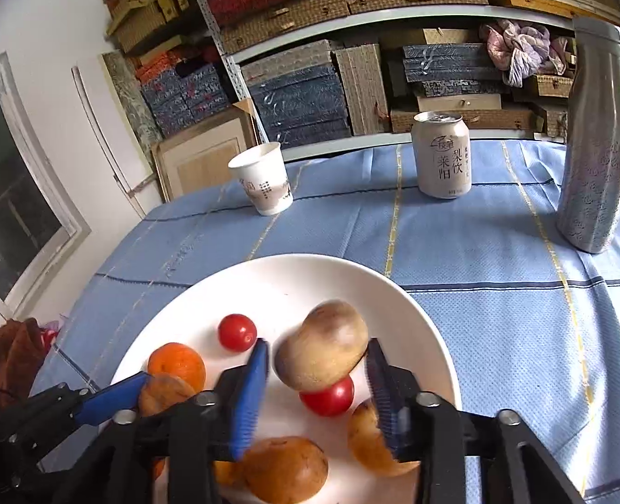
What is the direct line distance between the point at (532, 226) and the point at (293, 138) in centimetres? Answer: Going straight from the point at (532, 226) to the point at (293, 138) covers 115.0 cm.
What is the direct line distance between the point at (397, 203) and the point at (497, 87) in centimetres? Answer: Going straight from the point at (397, 203) to the point at (497, 87) covers 97.8 cm.
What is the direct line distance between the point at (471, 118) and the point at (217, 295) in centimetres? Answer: Going straight from the point at (471, 118) to the point at (217, 295) covers 111.7 cm.
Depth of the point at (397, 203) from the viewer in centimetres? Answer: The depth of the point at (397, 203) is 30.9 cm.
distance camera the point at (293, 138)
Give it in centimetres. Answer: The point at (293, 138) has a depth from the camera of 121.5 cm.
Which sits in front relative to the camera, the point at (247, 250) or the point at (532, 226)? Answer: Of the point at (247, 250) and the point at (532, 226), nearest the camera position is the point at (532, 226).
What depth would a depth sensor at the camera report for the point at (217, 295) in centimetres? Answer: The range from the camera to the point at (217, 295) is 23.8 cm.
